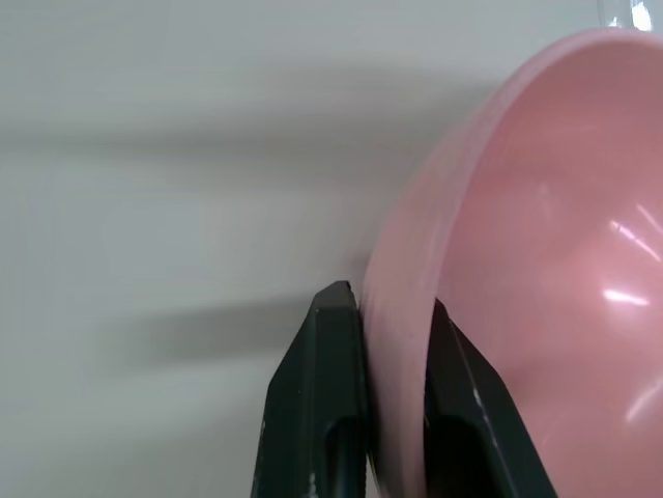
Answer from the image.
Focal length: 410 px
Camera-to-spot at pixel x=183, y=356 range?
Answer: 10.9 centimetres
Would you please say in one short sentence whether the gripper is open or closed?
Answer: The gripper is closed on the rim of a pink bowl.
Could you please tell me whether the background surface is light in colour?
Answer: Yes, it is.
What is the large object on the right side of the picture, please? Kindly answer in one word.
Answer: Bowl
